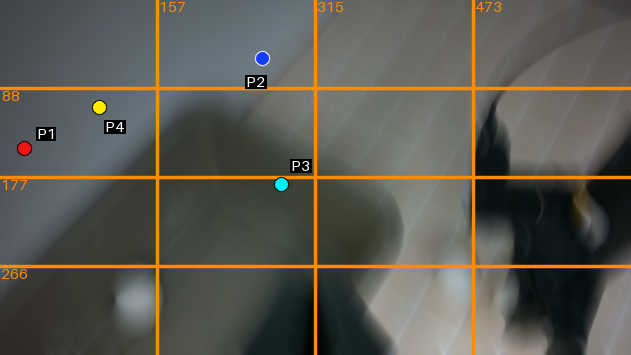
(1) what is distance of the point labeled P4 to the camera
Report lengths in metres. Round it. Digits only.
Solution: 0.43
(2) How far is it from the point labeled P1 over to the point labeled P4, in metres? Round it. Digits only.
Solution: 0.06
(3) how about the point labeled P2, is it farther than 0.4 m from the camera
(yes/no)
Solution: Yes.
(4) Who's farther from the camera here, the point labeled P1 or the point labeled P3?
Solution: point labeled P3
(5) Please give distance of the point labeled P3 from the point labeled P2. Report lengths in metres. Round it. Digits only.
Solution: 0.14
